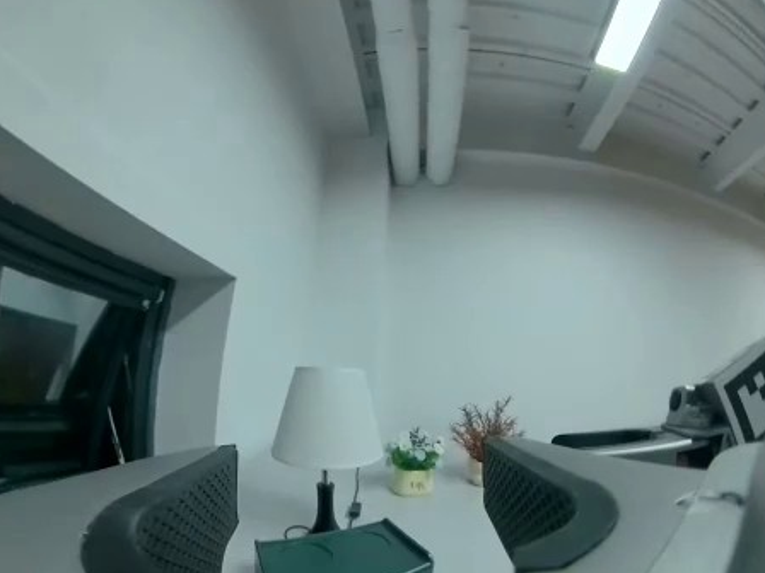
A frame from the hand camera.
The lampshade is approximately 6.4 in in width.
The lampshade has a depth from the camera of 15.2 in.
